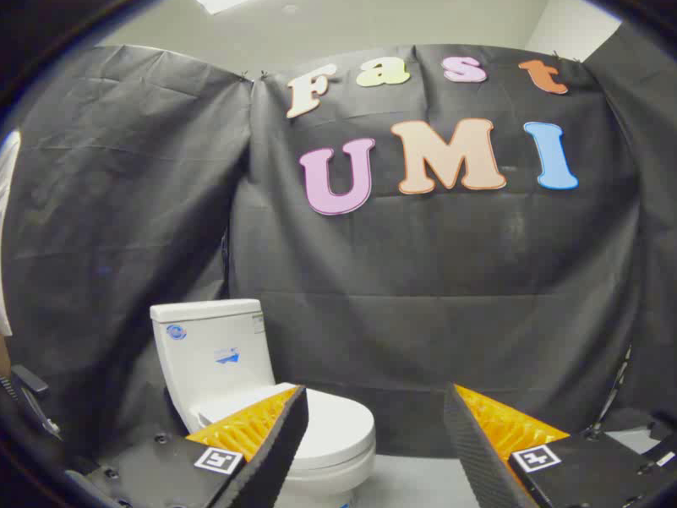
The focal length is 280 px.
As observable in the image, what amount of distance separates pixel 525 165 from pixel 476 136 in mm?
195

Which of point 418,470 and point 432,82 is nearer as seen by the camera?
point 418,470

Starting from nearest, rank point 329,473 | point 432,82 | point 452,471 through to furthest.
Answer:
1. point 329,473
2. point 452,471
3. point 432,82

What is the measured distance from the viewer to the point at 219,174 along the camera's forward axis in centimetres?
106.0

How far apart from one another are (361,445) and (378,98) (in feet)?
4.020

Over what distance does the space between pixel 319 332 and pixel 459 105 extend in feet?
3.554

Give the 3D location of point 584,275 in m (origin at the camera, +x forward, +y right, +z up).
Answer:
(0.611, 0.761, -0.049)

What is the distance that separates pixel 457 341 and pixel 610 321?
22.04 inches

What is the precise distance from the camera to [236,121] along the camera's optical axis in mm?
1147

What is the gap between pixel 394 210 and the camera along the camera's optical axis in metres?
0.879

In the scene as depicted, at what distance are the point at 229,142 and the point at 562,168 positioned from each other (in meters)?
1.335

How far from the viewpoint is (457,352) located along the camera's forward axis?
75.6 cm

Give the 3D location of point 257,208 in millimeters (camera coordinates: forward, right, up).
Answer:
(1105, -339, 220)

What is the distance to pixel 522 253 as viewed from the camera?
70.4 cm

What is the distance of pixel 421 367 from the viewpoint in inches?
31.40

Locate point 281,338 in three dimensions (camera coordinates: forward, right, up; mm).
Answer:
(1020, -233, -369)

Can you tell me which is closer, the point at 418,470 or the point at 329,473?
the point at 329,473

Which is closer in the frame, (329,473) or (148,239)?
(329,473)

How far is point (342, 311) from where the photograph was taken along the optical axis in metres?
0.933

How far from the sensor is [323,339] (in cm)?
95.3

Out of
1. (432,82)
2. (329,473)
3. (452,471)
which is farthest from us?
(432,82)

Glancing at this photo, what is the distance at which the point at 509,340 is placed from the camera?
69.3 cm

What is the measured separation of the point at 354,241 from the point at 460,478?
41.10 inches
